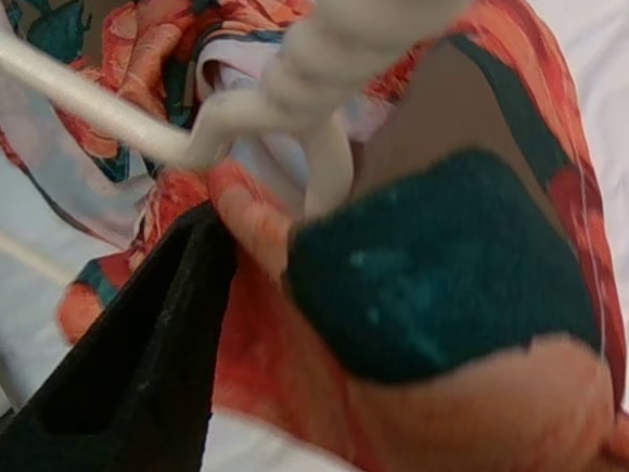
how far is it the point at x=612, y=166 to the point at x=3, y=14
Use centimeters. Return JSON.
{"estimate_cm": 44.6}
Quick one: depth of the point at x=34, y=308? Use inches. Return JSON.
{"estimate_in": 19.8}
